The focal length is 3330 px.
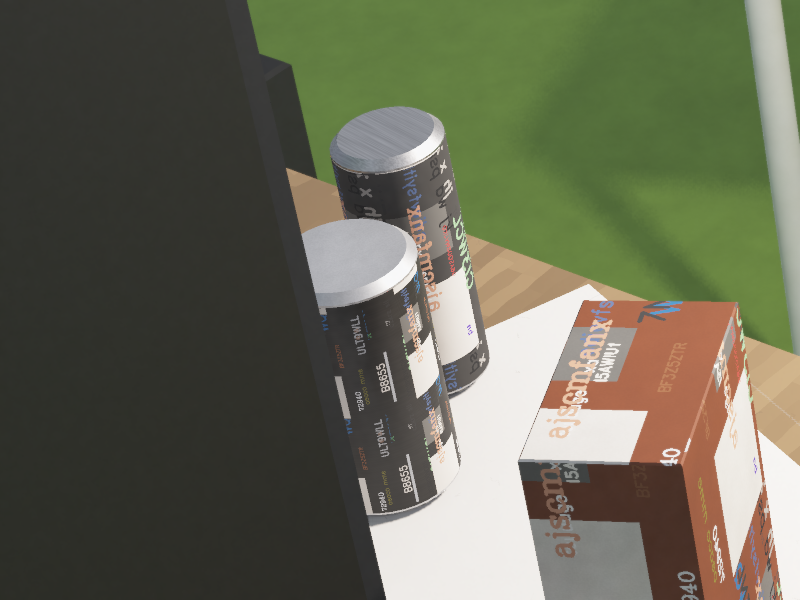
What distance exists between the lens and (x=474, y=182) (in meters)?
3.243

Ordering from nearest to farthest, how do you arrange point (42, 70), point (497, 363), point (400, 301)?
point (42, 70)
point (400, 301)
point (497, 363)

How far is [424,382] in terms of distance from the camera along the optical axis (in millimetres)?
1465

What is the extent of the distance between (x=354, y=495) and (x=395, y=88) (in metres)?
2.190

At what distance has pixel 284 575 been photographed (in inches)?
48.89

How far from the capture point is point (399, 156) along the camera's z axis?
4.889 ft

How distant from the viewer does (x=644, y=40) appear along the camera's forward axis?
11.200 ft

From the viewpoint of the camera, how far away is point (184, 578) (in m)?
1.208

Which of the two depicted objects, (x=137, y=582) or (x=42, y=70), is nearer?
(x=42, y=70)

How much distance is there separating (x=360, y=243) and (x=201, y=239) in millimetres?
301

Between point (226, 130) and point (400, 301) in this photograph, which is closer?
point (226, 130)

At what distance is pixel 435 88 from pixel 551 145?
187 millimetres

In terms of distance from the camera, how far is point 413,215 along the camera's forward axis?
1.503 metres

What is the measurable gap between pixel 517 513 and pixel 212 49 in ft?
1.326

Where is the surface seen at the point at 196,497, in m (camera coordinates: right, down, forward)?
(-0.073, 0.071, 1.199)

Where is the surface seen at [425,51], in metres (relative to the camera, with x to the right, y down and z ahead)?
(0.027, -0.259, 3.477)

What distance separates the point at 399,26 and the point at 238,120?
238.9 centimetres

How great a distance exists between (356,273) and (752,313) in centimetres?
157.1

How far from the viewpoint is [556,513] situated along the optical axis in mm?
1260

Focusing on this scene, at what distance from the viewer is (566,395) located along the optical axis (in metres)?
1.279

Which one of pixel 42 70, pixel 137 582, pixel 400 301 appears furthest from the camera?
pixel 400 301

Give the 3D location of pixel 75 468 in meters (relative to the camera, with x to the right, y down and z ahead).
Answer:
(-0.113, 0.058, 1.156)
